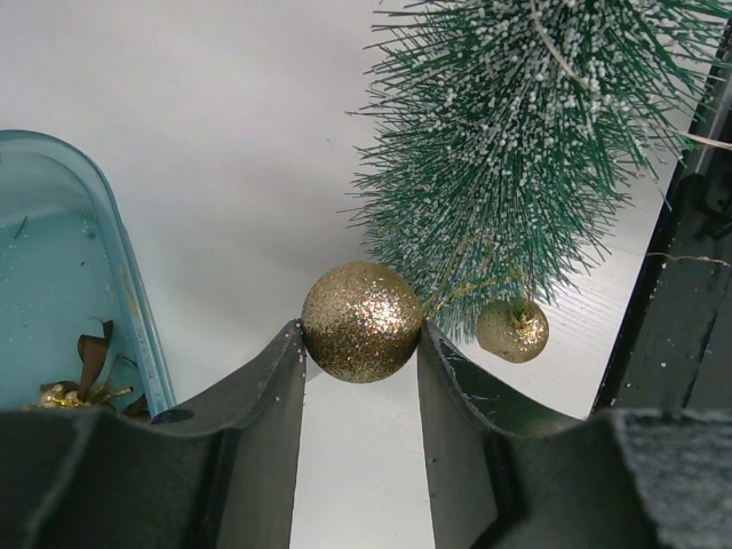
Looking through the camera, the surface at [211, 400] is about 83 millimeters away.
Measured in 3D, the distance from the surface at [87, 334] to the surface at [52, 343] is 31 millimeters.
Comparing the surface at [52, 343] and the surface at [485, 153], the more distant object is the surface at [52, 343].
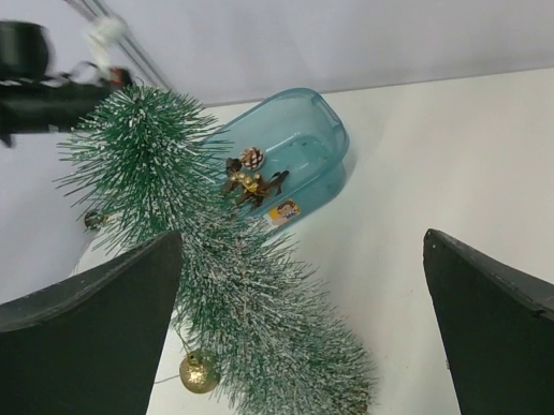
Looking through the camera, the surface at [214, 72] is about 946 millimeters away.
Measured in 3D, the distance from the surface at [214, 72] to the surface at [446, 390] is 785 millimeters.
Comparing the surface at [130, 339] and the surface at [445, 375], the more distant object is the surface at [445, 375].
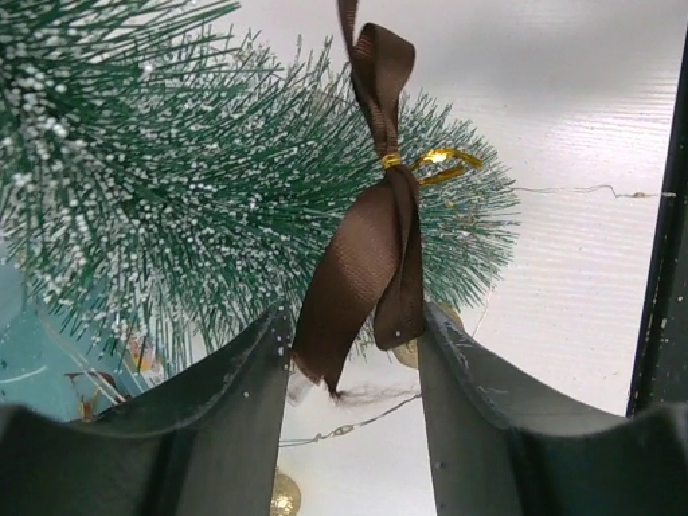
Looking through the camera, the surface at [289, 409] is about 454 millimeters away.
Measured in 3D, the distance from the surface at [415, 394] to the surface at [241, 51] is 318 millimeters.
Comparing the surface at [397, 278] and the surface at [659, 0], the more distant object is the surface at [659, 0].
